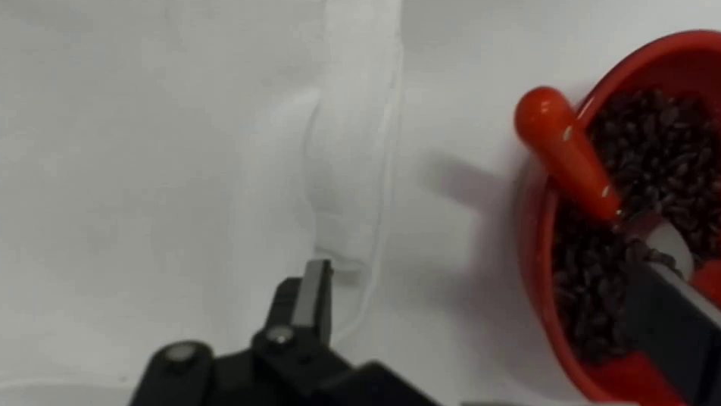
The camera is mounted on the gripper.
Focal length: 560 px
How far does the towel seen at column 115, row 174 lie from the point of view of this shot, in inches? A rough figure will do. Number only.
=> 8
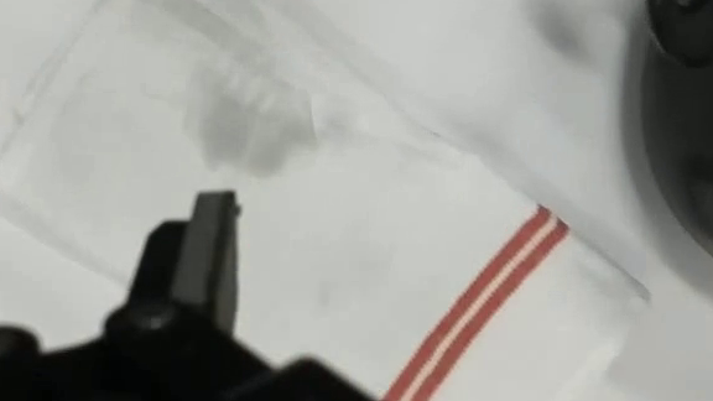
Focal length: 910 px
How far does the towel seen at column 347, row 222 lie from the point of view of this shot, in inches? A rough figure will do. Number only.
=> 18
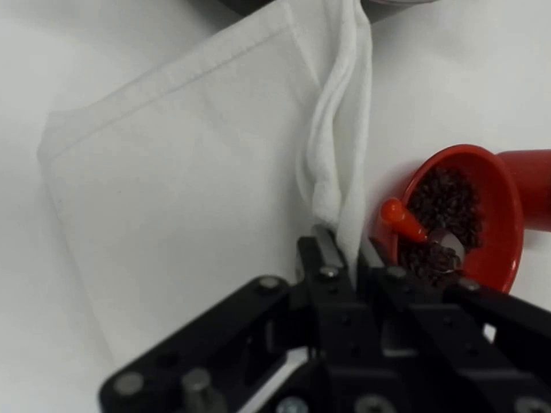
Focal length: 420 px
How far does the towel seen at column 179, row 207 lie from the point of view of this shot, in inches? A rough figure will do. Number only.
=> 8
